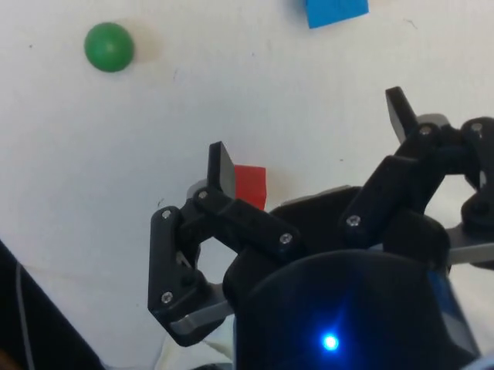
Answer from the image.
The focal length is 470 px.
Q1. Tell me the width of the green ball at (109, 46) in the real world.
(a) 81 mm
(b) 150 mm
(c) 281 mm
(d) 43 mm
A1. (d) 43 mm

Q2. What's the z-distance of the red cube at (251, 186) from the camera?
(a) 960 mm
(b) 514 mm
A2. (b) 514 mm

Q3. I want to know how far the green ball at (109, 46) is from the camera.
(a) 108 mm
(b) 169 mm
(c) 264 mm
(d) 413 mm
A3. (d) 413 mm

